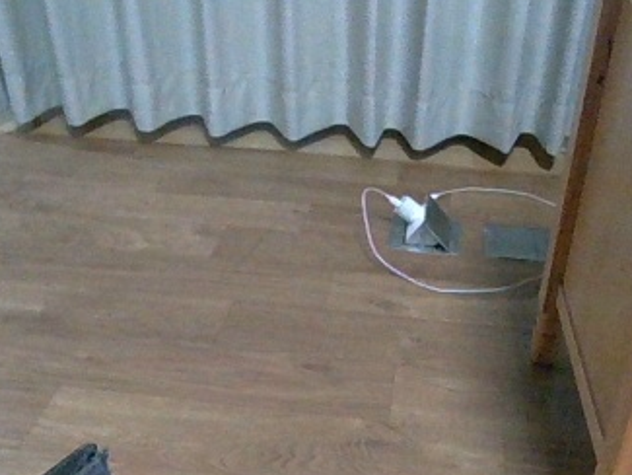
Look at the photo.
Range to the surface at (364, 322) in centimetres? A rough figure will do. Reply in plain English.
Roughly 110 centimeters from the viewpoint.
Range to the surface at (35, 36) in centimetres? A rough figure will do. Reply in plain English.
162 centimeters or so.
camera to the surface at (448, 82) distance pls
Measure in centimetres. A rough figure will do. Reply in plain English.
159 centimeters or so.
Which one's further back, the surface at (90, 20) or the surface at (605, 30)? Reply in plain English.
It's the surface at (90, 20).
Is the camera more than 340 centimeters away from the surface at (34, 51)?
No
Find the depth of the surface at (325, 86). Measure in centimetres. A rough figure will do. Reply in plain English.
Depth: 161 centimeters.
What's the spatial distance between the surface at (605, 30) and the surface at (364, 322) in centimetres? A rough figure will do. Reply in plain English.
Looks like 51 centimeters.
